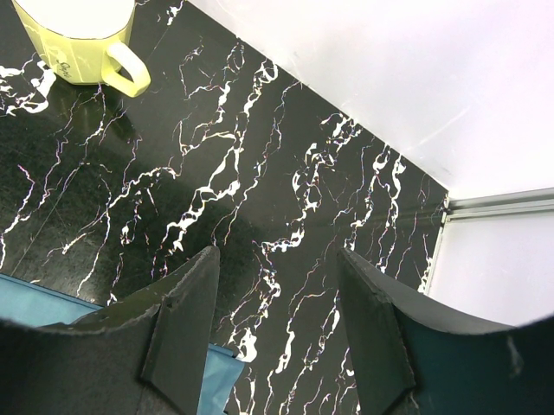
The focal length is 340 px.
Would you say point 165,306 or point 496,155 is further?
point 496,155

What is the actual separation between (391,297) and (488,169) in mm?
517

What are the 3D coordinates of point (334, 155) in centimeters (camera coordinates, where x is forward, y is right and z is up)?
(49.1, 7.8, 8.1)

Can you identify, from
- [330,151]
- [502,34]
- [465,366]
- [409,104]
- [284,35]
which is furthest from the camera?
[330,151]

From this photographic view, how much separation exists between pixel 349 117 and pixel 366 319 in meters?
0.453

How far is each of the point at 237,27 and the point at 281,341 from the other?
0.402 meters

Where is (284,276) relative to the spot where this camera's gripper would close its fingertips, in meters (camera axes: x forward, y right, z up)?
(0.286, 0.007, -0.064)

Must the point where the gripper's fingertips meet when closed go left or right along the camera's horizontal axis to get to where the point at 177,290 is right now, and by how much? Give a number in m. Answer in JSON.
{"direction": "left", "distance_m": 0.028}

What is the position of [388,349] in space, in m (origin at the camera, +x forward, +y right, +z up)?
(0.081, 0.026, -0.033)

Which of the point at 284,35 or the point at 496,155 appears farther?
the point at 496,155

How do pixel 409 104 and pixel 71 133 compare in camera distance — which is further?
pixel 409 104

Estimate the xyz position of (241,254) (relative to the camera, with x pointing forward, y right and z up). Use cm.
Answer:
(41.3, -4.7, -5.3)

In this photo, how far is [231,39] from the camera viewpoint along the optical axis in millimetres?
435

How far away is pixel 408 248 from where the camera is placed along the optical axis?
0.539 m

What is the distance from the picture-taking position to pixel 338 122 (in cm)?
49.9

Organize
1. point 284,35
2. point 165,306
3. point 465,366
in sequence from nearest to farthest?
point 465,366 → point 165,306 → point 284,35

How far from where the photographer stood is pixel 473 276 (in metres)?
0.545

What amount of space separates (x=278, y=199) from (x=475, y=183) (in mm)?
345

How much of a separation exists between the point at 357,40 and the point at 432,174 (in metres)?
0.289

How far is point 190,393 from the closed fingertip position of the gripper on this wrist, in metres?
0.064

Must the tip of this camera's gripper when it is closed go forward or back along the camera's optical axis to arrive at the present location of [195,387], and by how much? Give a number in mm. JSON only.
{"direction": "back", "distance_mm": 38}

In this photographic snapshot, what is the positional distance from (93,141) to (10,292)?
0.533ft

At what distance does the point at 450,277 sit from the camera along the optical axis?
1.874 feet

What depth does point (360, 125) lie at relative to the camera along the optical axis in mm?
520

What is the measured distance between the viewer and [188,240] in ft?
1.263

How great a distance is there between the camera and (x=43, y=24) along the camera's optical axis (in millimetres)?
243

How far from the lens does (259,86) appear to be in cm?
44.6
